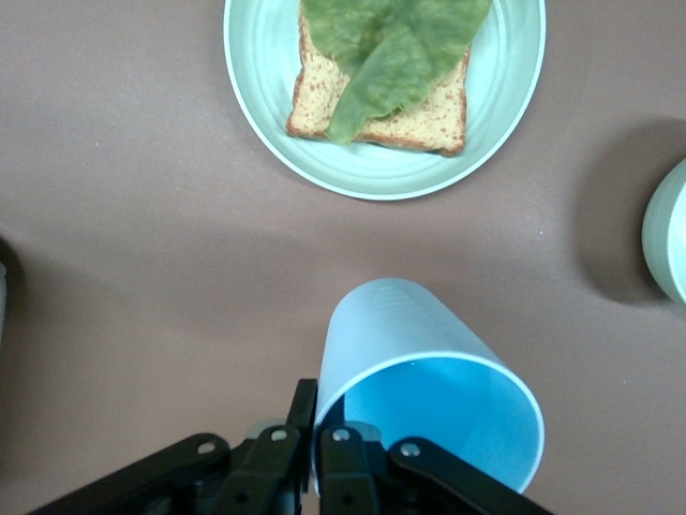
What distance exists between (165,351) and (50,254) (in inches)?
4.23

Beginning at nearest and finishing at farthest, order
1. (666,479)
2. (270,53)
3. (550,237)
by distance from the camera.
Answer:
(270,53) < (550,237) < (666,479)

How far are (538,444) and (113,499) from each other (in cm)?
12.4

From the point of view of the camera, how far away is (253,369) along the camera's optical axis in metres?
0.315

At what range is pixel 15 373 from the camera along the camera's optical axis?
31.3 centimetres

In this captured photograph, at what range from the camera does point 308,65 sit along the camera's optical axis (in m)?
0.259

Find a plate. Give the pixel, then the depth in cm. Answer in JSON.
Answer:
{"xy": [257, 64], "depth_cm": 27.1}

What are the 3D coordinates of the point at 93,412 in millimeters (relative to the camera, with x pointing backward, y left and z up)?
(-319, 196, -117)

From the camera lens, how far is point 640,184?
11.70 inches

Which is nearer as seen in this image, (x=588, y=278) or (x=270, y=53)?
(x=270, y=53)

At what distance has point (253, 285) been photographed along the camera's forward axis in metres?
0.305

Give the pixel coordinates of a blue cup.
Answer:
(429, 365)

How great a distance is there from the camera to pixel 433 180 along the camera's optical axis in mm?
276

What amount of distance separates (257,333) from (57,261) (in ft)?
0.506

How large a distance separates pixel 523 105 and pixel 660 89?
0.112 metres

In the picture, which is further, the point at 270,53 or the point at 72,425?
the point at 72,425

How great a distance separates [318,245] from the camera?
30.1cm

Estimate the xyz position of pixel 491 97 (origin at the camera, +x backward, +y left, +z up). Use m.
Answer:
(-0.277, -0.097, 0.111)

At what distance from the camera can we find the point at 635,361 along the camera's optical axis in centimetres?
31.9
